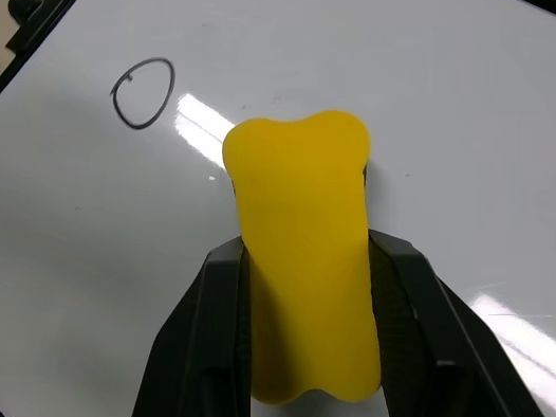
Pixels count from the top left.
Find the distance between pixel [198, 342] and the camera. [millimetres] Leave out the unit.
65

Camera-wise, pixel [235, 48] or pixel [283, 223], which is closer?
pixel [283, 223]

How much is the distance from pixel [365, 348] to the eraser at pixel [303, 256], in millimetres? Leave out the unit.
23

Which is the more faraway one, pixel [554, 307] or pixel [262, 93]?
pixel [262, 93]

Check whether the distance from the camera to the eraser at pixel [303, 256] is below 200 millimetres. Write 1 for yes and 0 for no.
1

